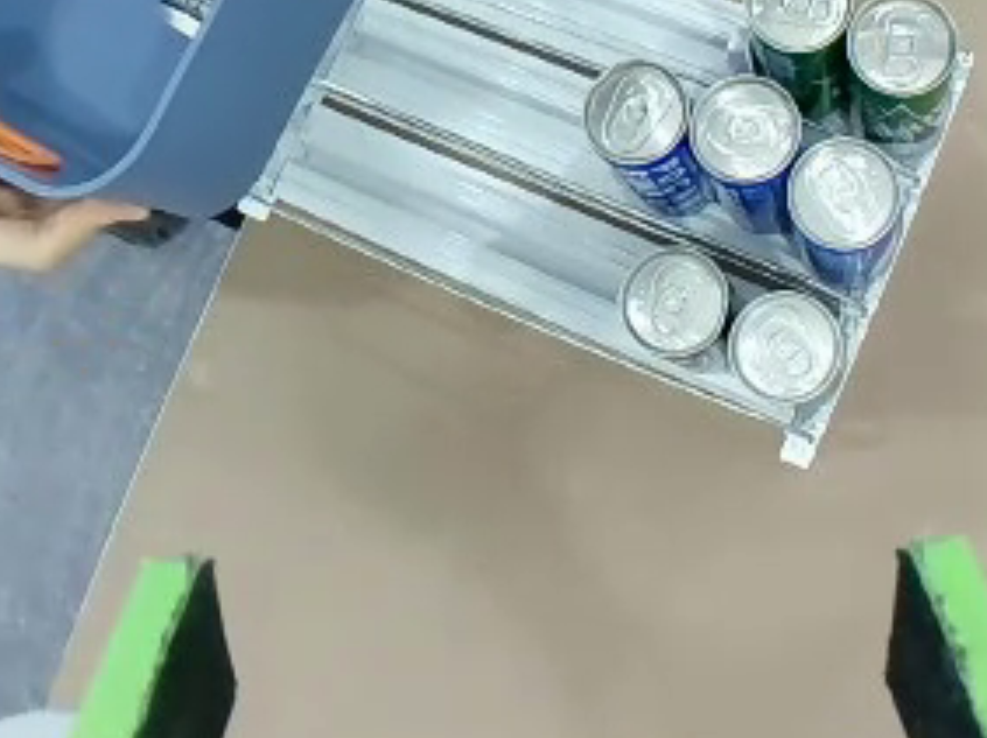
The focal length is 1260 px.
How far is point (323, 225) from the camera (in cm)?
75.8
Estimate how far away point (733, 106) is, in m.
0.574
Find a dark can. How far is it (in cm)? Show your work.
Location: (638, 103)
Edges: (604, 153), (689, 130)
Size in the image = sqrt((689 - 604)^2 + (153 - 130)^2) = 88 px
Actual size ≈ 4.1 cm
Distance = focal length * actual size / size in the image = 1260 * 4.1 / 88 = 58.7 cm
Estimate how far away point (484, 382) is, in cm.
72.1
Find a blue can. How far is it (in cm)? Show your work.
Location: (848, 180)
Edges: (792, 213), (897, 213)
Size in the image = 897 - 792 = 105 px
Actual size ≈ 4.7 cm
Distance = focal length * actual size / size in the image = 1260 * 4.7 / 105 = 56.4 cm
